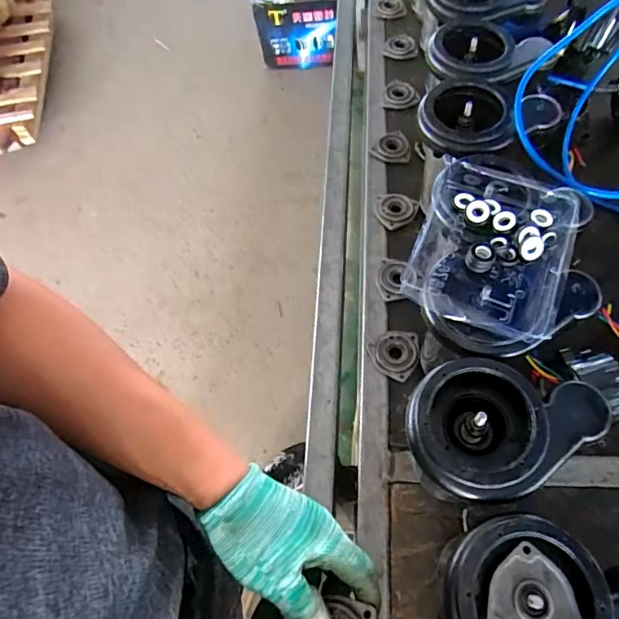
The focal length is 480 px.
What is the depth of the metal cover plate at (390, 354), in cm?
62.7
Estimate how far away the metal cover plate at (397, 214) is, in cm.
74.4
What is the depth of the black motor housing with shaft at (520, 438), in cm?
42.6
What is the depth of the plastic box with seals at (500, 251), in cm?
48.1
